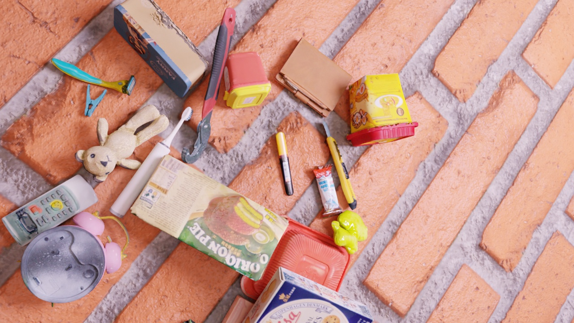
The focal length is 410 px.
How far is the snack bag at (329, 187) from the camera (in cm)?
80.5
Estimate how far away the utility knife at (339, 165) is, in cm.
81.5
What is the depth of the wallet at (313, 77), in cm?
81.0
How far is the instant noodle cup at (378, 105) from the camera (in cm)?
80.0
